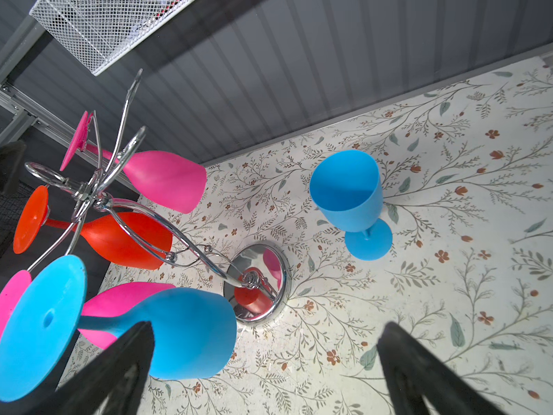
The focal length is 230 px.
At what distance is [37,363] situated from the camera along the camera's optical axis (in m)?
0.125

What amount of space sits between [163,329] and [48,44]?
68.7 centimetres

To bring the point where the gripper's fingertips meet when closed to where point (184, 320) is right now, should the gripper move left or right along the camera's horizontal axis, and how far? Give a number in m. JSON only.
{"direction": "left", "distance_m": 0.081}

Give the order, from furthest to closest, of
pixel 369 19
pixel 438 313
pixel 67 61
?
pixel 67 61
pixel 369 19
pixel 438 313

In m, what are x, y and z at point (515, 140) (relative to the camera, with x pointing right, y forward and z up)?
(0.363, 0.369, 0.095)

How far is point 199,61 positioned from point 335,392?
0.628 m

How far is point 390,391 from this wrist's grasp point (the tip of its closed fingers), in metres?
0.050

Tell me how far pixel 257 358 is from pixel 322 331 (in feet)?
0.397

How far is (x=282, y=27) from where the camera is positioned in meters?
0.442

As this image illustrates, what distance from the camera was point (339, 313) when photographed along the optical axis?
37.1 cm

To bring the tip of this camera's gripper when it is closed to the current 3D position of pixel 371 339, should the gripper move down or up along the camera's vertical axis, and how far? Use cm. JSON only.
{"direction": "down", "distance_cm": 12.5}

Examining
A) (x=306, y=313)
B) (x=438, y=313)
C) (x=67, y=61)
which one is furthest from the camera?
(x=67, y=61)

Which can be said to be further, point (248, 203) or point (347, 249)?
point (248, 203)

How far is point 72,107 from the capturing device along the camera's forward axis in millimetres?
646

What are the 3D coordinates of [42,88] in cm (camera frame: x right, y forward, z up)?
(-64.2, 60.1, 30.6)

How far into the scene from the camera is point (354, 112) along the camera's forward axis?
551 mm

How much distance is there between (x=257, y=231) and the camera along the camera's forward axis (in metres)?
0.525

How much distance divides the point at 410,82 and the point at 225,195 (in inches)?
19.73

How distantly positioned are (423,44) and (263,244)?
0.476m

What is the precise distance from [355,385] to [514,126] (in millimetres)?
437

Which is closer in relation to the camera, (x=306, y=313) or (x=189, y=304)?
(x=189, y=304)

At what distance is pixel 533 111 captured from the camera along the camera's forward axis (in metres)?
0.376

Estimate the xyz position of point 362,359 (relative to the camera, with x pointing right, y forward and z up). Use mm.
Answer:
(118, 332, -197)

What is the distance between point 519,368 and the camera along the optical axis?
0.873 ft

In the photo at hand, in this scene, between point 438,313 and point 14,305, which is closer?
point 14,305

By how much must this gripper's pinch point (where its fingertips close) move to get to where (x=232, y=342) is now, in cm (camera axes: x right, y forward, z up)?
(-4.4, 16.0, -8.9)

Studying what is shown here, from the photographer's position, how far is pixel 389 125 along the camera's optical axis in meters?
0.491
